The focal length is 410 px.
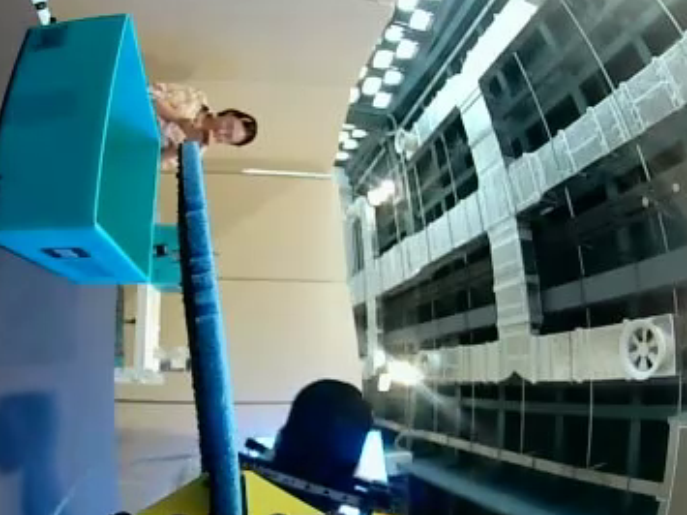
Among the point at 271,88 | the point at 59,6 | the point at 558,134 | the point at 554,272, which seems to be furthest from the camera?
the point at 554,272

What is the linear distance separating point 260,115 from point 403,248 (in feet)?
13.449

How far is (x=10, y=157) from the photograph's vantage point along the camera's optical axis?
12.69 inches

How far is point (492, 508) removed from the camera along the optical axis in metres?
3.952

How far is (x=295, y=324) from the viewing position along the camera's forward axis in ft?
8.110

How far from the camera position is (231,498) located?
73 millimetres

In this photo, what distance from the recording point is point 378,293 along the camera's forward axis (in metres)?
6.798

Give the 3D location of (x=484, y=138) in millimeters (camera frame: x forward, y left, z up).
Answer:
(4864, -1850, 1518)

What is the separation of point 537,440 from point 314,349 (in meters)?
3.357

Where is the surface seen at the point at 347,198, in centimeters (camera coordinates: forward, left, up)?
(713.0, -9.1, 102.5)

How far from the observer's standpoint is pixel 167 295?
226.7 centimetres

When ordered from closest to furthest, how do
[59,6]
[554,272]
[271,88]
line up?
1. [59,6]
2. [271,88]
3. [554,272]

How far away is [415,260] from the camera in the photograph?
612.6cm

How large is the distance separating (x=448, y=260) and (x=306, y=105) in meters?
3.676

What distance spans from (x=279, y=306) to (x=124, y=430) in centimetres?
118.7

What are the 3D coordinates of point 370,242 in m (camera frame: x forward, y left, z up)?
(6.920, -0.462, 0.247)

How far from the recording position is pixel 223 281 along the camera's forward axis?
245.7cm

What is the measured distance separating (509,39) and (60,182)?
5210 millimetres

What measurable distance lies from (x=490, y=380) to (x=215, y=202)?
3.781 m

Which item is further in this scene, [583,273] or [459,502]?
[459,502]

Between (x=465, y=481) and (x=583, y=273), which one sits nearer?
(x=583, y=273)

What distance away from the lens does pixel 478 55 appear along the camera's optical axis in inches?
184.69

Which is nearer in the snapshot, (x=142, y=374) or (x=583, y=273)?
(x=142, y=374)
